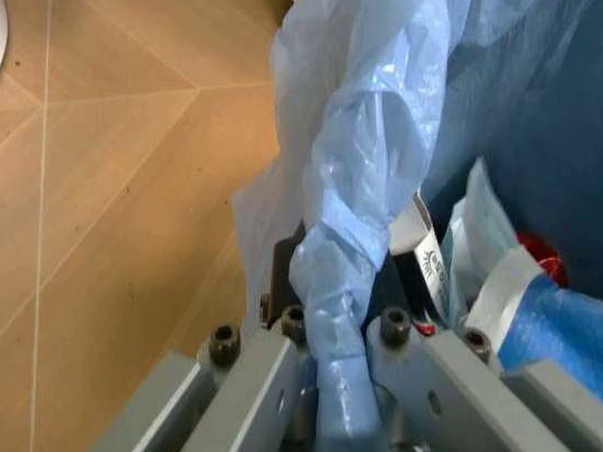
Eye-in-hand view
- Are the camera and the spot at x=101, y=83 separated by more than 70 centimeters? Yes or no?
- no
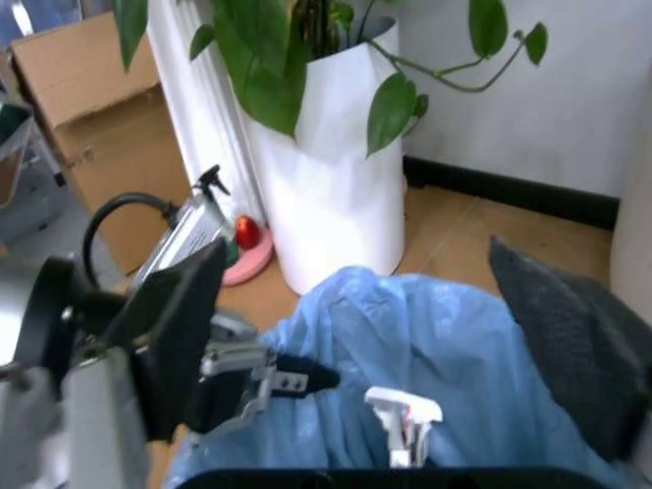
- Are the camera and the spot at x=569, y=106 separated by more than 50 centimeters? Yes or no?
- yes
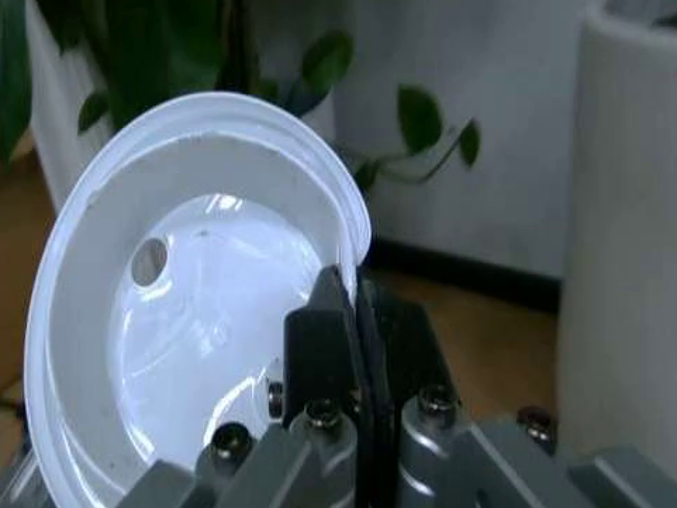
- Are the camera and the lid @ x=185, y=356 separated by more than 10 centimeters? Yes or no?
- yes
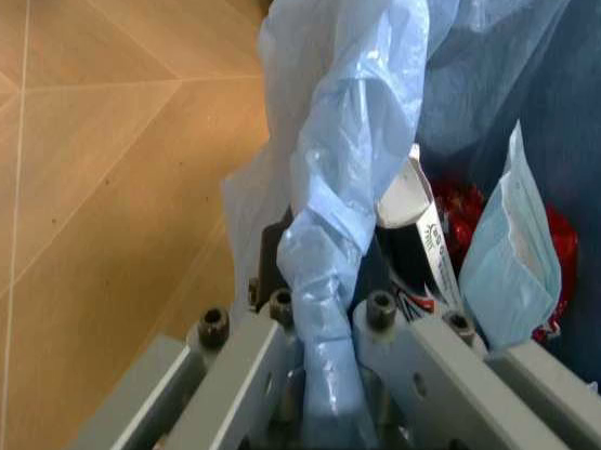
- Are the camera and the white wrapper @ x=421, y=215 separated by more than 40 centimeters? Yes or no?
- no
